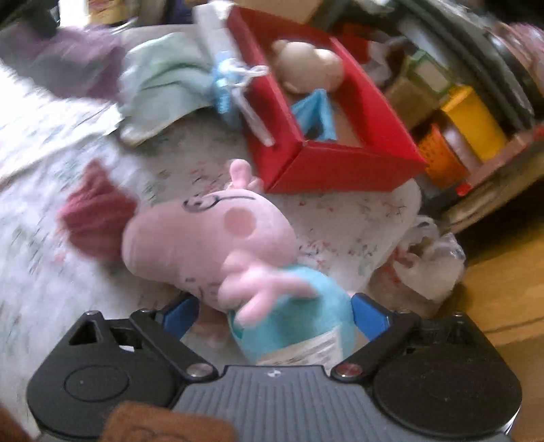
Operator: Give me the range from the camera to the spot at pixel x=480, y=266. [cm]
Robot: That's 54.0 centimetres.
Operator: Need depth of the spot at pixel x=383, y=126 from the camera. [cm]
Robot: Its depth is about 28.7 centimetres.
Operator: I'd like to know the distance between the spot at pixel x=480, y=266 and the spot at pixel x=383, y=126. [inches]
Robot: ~22.1 inches
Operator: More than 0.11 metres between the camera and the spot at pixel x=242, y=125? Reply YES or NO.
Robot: YES
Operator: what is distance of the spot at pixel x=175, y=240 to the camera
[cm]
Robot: I'd say 11.9 centimetres.
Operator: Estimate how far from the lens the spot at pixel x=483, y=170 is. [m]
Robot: 0.406 metres, roughly.
